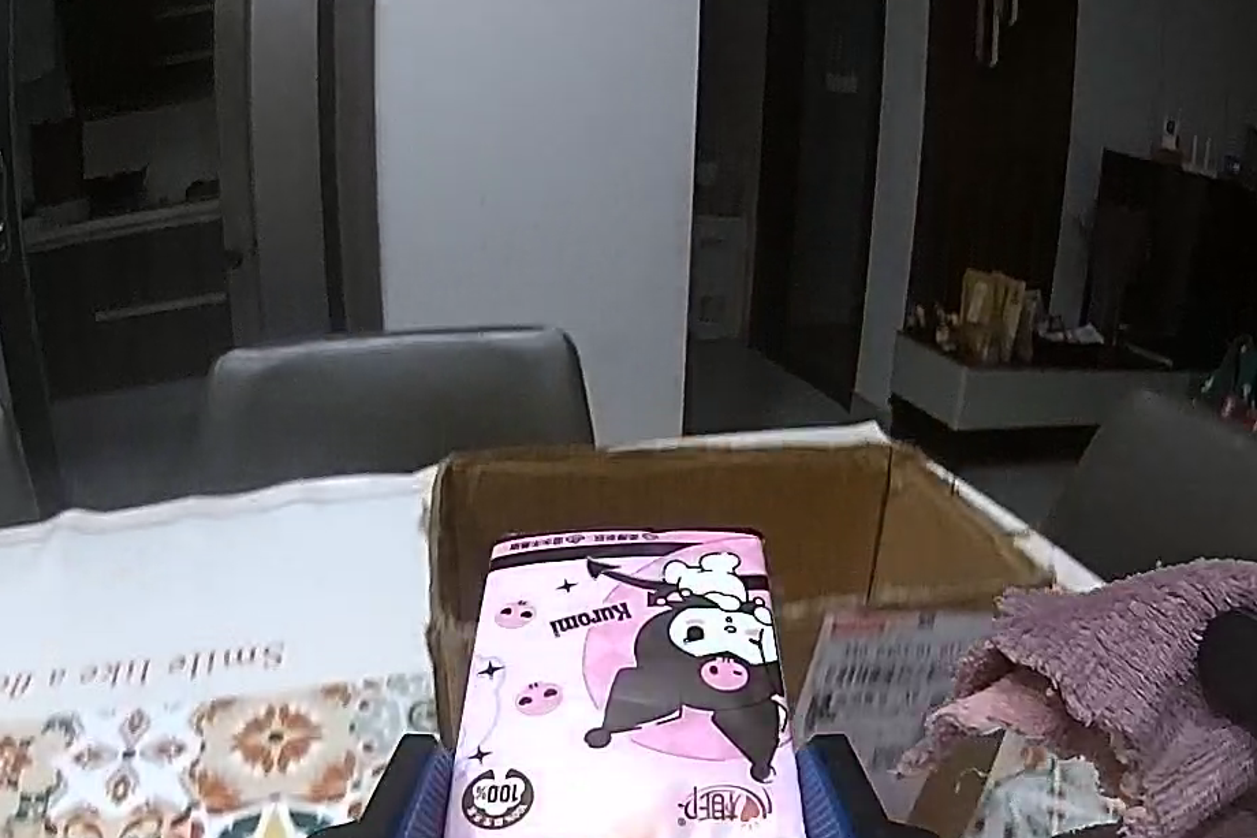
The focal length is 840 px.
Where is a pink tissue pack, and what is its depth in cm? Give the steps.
Pixel: (627, 773)
Endpoints: (461, 727), (787, 727)
Apparent size = 787 - 461 = 326 px
True size ~ 4.9 cm
Depth = focal length * true size / apparent size = 840 * 4.9 / 326 = 12.6 cm
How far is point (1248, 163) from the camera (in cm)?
263.9
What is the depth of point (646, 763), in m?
0.117
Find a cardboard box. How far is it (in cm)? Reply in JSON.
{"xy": [862, 526], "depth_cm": 43.2}
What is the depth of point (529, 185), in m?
1.397
